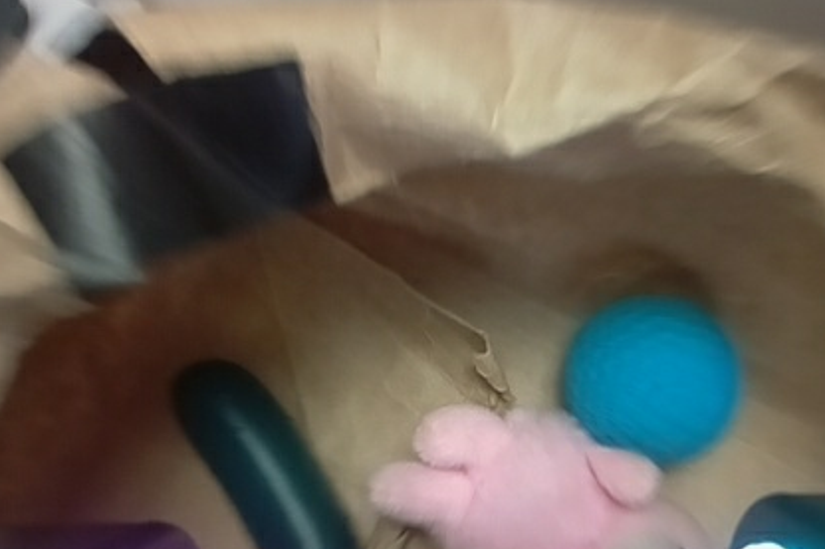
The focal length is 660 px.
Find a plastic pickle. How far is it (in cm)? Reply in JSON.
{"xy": [270, 496], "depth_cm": 15.1}
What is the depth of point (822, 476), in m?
0.166
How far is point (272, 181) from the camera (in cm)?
8.8
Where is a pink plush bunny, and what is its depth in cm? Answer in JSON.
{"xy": [560, 524], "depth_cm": 13.8}
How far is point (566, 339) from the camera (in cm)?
17.3
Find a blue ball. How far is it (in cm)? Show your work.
Location: (649, 373)
Opposite edges: (571, 343), (738, 407)
Apparent size = √((738 - 571)² + (407 - 343)²) = 179 px
Physical size ≈ 3.9 cm
Distance = focal length · physical size / apparent size = 660 · 3.9 / 179 = 14.4 cm
